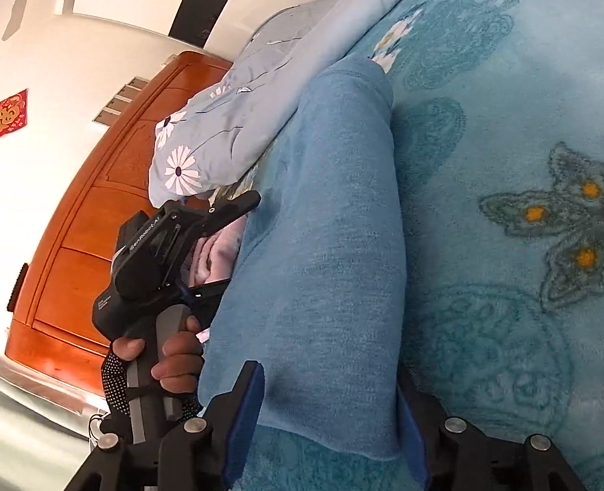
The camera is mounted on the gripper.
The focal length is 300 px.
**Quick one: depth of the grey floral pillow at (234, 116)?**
Depth: 828 mm.

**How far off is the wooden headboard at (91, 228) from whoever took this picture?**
Estimated at 867 mm.

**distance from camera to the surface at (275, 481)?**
Close to 157 mm.

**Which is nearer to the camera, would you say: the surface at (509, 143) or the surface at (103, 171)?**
The surface at (509, 143), by the look of it.

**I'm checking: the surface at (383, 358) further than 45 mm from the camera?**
Yes.

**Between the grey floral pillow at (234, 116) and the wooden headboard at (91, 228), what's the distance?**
approx 609 mm

